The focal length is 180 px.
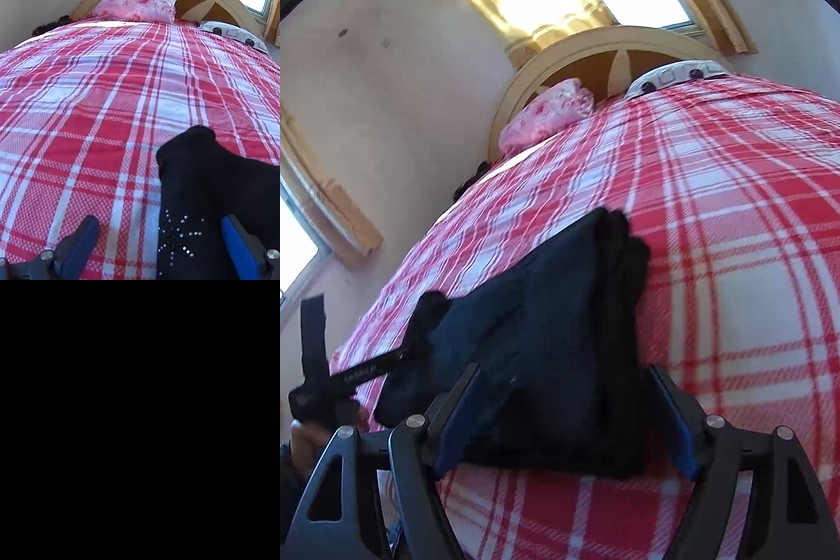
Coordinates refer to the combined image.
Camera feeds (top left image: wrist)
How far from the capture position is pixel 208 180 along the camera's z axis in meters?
0.114

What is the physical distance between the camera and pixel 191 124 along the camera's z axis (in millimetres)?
212

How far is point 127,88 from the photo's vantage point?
0.263 m

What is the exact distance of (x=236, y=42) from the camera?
3.420 feet

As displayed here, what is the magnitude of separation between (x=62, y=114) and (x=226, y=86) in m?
0.296

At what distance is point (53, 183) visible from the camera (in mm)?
133

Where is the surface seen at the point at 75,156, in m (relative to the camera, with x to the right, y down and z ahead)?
(-0.058, 0.014, 0.156)

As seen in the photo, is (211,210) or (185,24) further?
(185,24)

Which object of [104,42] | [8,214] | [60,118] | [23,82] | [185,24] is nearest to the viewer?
[8,214]

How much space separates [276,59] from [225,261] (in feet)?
7.073

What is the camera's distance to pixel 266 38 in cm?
128.0

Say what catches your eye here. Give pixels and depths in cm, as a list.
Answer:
- pants [267, 197]: 10.9 cm
- bed [75, 115]: 20.4 cm

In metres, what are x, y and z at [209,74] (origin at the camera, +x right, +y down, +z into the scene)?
(0.145, -0.145, 0.355)

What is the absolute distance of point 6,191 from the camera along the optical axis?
120 mm

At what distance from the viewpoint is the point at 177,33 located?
78.7cm

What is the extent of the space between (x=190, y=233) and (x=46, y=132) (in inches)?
6.65

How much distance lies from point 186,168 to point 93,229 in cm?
7.3

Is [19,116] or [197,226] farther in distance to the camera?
[19,116]
